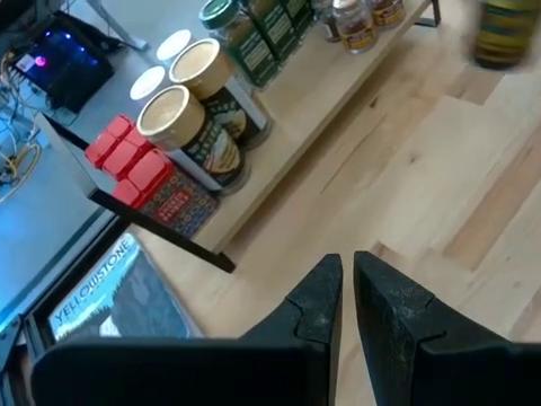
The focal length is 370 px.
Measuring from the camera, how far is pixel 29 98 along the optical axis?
3121 millimetres

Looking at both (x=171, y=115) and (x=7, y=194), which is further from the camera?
(x=7, y=194)

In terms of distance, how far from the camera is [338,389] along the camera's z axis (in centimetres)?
29.8

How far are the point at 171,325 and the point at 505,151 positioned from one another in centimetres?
38.4

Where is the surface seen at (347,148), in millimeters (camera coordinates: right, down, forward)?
(90, -63, 418)

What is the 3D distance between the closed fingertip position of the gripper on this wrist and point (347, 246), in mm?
257

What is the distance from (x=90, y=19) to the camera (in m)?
3.294

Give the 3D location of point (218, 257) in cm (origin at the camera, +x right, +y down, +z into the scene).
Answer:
(-5.4, 5.7, 38.9)

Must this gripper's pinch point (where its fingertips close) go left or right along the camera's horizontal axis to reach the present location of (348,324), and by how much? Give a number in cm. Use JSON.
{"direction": "right", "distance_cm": 4.9}

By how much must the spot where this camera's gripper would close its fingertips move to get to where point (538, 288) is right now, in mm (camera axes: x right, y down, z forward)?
(184, 46, 151)

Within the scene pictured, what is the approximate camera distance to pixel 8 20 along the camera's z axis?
2653mm

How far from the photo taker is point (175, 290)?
44.1cm

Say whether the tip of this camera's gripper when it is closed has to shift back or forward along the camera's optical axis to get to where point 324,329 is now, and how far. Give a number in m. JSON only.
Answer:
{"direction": "back", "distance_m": 0.046}

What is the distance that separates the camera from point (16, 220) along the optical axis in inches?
102.36

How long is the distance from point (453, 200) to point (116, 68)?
323.5 centimetres

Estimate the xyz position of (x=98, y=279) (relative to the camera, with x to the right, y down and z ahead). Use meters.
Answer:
(-0.226, 0.101, 0.508)

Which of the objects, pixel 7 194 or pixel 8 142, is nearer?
pixel 7 194

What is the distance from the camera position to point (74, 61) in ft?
9.314

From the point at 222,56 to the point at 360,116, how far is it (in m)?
0.177

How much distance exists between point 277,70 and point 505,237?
1.083 feet

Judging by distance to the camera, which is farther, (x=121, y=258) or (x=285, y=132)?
(x=121, y=258)

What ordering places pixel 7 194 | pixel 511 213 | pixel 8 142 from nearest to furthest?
pixel 511 213
pixel 7 194
pixel 8 142

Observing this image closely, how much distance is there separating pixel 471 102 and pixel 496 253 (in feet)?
0.564

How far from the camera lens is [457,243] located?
1.002 feet

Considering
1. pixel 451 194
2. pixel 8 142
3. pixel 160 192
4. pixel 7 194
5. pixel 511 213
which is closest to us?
pixel 511 213

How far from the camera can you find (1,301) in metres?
2.211

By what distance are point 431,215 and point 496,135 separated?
0.105 meters
